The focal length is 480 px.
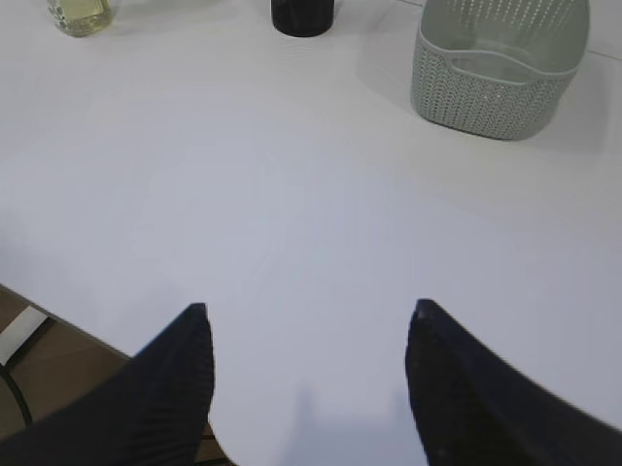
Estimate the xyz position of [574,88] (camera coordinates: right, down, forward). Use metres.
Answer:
(0.295, -0.143, 0.543)

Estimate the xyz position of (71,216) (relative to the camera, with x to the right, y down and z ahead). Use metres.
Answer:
(-0.210, 0.002, 0.418)

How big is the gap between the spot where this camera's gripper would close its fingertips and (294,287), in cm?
25.9

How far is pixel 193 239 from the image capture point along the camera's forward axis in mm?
405

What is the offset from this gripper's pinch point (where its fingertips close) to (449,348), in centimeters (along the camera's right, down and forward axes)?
(2.7, 0.0, -2.9)

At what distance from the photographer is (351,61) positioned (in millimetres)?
570

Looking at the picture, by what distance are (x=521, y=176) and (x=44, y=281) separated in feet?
1.399

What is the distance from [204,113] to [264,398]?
0.308 meters

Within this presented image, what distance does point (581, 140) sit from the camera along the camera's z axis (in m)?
0.490

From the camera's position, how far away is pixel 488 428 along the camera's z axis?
73 mm

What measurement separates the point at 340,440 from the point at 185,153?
297 mm

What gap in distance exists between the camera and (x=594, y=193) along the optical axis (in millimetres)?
444

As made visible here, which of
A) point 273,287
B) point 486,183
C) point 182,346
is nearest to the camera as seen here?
point 182,346

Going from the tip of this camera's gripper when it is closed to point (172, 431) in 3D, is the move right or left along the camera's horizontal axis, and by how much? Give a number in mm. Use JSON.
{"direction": "left", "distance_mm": 24}

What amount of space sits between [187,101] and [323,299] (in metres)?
0.280

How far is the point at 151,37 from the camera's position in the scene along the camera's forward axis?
1.948ft

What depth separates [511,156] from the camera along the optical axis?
0.473 m

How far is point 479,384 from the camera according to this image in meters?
0.080

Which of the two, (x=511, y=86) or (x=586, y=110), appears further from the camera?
(x=586, y=110)

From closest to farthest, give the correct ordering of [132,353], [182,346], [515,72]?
[182,346] → [132,353] → [515,72]

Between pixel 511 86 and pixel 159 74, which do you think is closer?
pixel 511 86

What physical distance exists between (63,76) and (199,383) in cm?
54.4

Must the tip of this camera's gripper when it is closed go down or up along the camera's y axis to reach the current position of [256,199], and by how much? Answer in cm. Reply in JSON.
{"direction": "up", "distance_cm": 4.0}

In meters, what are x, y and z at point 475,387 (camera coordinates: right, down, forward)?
(0.027, 0.028, 0.079)

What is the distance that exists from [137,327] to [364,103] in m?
0.324

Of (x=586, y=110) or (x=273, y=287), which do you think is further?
(x=586, y=110)

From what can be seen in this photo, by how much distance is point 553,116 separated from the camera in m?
0.512
